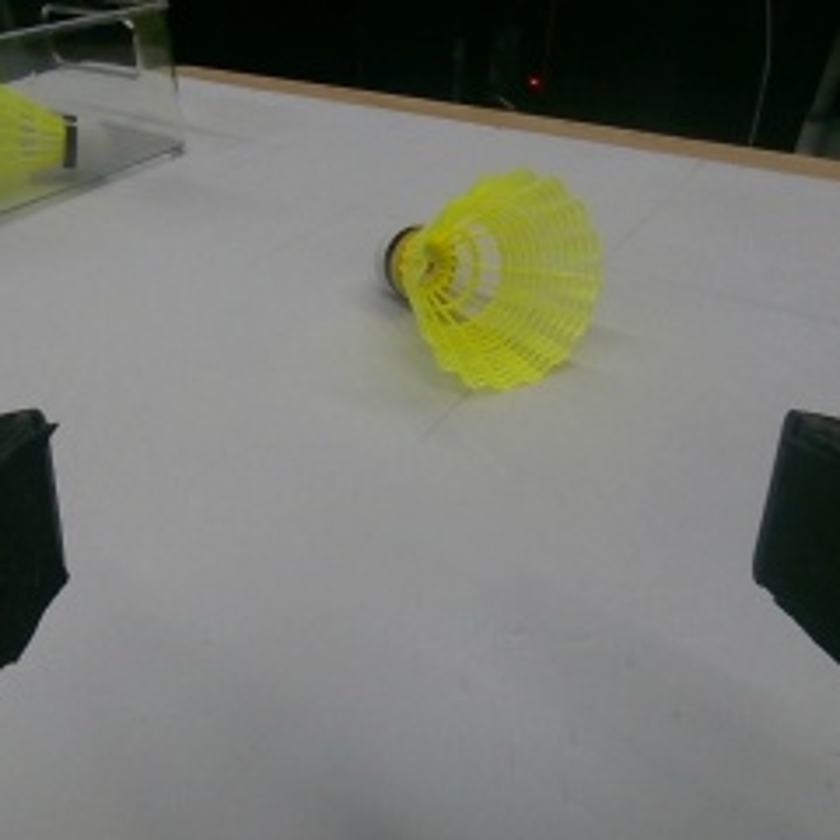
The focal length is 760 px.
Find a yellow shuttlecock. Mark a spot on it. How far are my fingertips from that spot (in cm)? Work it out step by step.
Where the fingertips would meet: pixel (405, 464), depth ≈ 11.2 cm
Yellow shuttlecock: pixel (491, 271), depth ≈ 26.1 cm
Ahead = object depth - fingertip depth = 26.1 - 11.2 = 14.9 cm
Right of the fingertips ≈ 4.1 cm
Down from the fingertips ≈ -5.7 cm
Distance = √(ahead² + right² + down²) = √(14.9² + 4.1² + (-5.7)²) = 16.5 cm
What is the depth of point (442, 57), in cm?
160.6
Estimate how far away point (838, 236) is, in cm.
32.0
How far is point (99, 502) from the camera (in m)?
0.20
